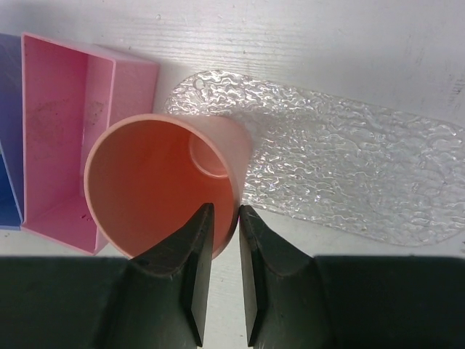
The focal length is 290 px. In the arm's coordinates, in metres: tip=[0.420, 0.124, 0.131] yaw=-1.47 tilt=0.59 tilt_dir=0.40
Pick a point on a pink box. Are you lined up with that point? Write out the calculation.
Pink box: pixel (81, 87)
Spot straight below the gripper: (252, 155)
Offset right in the image ~ -0.162 m
Offset up in the image ~ 0.060 m
Image right, in the arm's axes = (cos(yaw), sin(yaw)) = (cos(-1.47), sin(-1.47)) = (0.101, -0.995)
Image up, in the arm's axes = (-sin(yaw), cos(yaw)) = (0.995, 0.101)
Move = offset right * image right + offset up * image up = -0.162 * (0.101, -0.995) + 0.060 * (0.995, 0.101) = (0.043, 0.167) m
New position = tip + move = (0.420, 0.124) + (0.043, 0.167) = (0.463, 0.291) m
Distance to move = sqrt(0.043**2 + 0.167**2) = 0.172 m
Lined up (within 0.02 m)? 0.172 >= 0.02, so no
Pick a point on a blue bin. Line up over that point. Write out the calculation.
Blue bin: pixel (11, 178)
Spot straight below the gripper: (252, 155)
Offset right in the image ~ -0.200 m
Offset up in the image ~ -0.015 m
Image right, in the arm's axes = (cos(yaw), sin(yaw)) = (cos(-1.47), sin(-1.47)) = (0.101, -0.995)
Image up, in the arm's axes = (-sin(yaw), cos(yaw)) = (0.995, 0.101)
Move = offset right * image right + offset up * image up = -0.200 * (0.101, -0.995) + (-0.015) * (0.995, 0.101) = (-0.035, 0.197) m
New position = tip + move = (0.420, 0.124) + (-0.035, 0.197) = (0.385, 0.321) m
Distance to move = sqrt((-0.035)**2 + 0.197**2) = 0.200 m
Lined up to begin with (within 0.02 m)? 0.200 >= 0.02, so no
